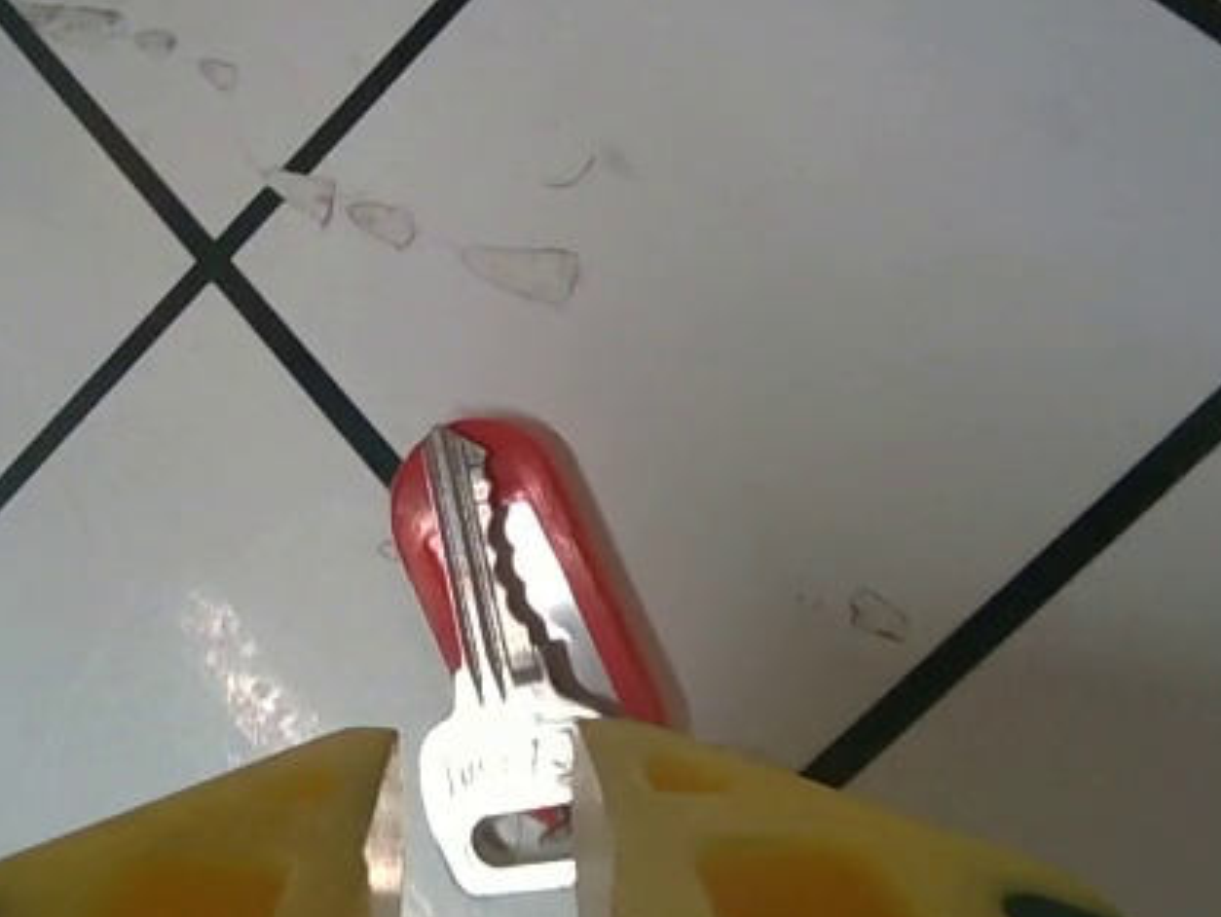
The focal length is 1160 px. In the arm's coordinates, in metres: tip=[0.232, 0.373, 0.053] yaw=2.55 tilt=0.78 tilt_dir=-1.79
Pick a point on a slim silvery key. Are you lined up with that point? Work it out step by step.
Slim silvery key: pixel (500, 626)
Where the gripper would land if lowered straight down: (607, 745)
Gap right in the image ≈ -0.010 m
Gap up in the image ≈ 0.014 m
Image right, in the arm's axes = (cos(yaw), sin(yaw)) = (cos(2.55), sin(2.55)) = (-0.830, 0.558)
Image up, in the arm's axes = (-sin(yaw), cos(yaw)) = (-0.558, -0.830)
Move = gap right * image right + gap up * image up = -0.010 * (-0.830, 0.558) + 0.014 * (-0.558, -0.830) = (0.000, -0.017) m
New position = tip + move = (0.232, 0.373) + (0.000, -0.017) = (0.232, 0.356) m
Distance to move = sqrt(0.000^2 + (-0.017)^2) = 0.017 m
Lined up (within 0.02 m)? 0.017 < 0.02, so yes
